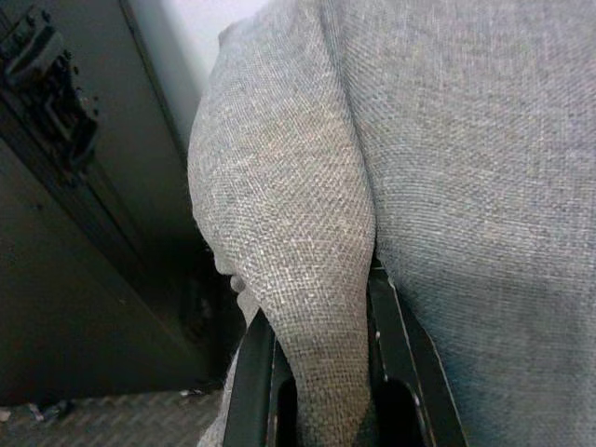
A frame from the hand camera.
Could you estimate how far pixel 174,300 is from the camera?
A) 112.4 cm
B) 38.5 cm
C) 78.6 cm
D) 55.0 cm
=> D
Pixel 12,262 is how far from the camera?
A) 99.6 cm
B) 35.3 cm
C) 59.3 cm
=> B
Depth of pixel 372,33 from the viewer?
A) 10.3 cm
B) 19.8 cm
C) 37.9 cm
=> A
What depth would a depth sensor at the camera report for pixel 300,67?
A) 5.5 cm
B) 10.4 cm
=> B
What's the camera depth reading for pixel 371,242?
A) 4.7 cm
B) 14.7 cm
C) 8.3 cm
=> C
